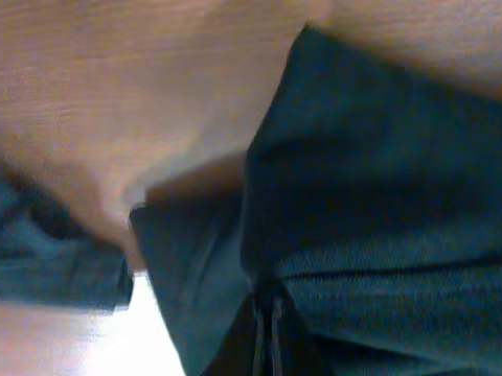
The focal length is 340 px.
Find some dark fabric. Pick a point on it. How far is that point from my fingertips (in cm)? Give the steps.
Where the fingertips would meet: pixel (268, 308), depth ≈ 9.5 cm
Dark fabric: pixel (18, 255), depth ≈ 18.6 cm
Forward = object depth - fingertip depth = 18.6 - 9.5 = 9.1 cm
Right of the fingertips ≈ -13.9 cm
Down from the fingertips ≈ 0.3 cm
Straight-line distance = sqrt(forward^2 + right^2 + down^2) = sqrt(9.1^2 + (-13.9)^2 + 0.3^2) = 16.6 cm
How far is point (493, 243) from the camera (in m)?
0.14
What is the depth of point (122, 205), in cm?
19.9
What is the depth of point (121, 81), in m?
0.17
